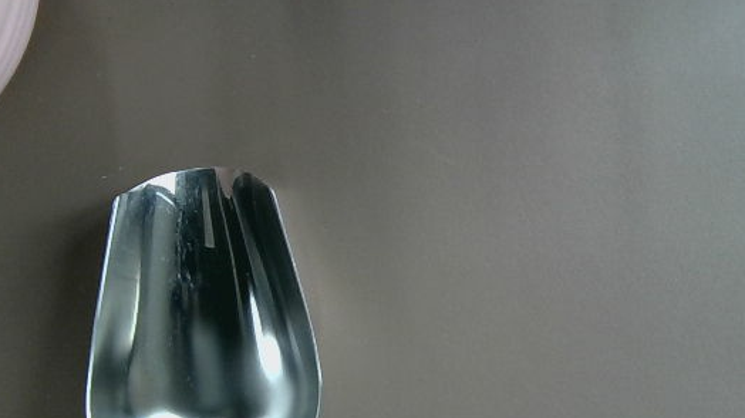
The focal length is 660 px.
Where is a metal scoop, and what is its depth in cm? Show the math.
Position in the image: (204, 386)
Endpoints: (91, 357), (320, 382)
Size in the image = sqrt((320 - 91)^2 + (382 - 357)^2) = 230 px
True size ≈ 10.0 cm
Distance = focal length * true size / size in the image = 660 * 10.0 / 230 = 28.7 cm
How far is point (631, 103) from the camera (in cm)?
31.9
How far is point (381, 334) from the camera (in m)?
0.32
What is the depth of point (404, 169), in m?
0.31
